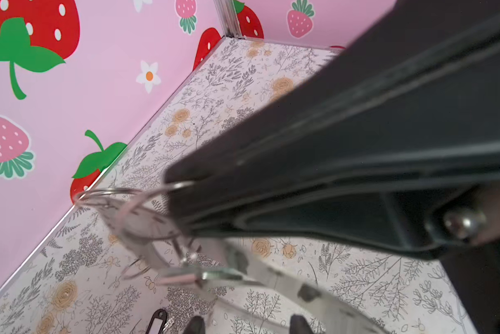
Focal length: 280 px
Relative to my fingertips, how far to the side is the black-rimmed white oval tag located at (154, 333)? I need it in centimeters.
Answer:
Should be 12cm left.
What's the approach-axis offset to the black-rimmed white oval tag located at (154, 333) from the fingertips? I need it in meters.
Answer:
Something like 0.17m.
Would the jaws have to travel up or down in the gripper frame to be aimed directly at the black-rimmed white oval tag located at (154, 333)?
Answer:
Move down.
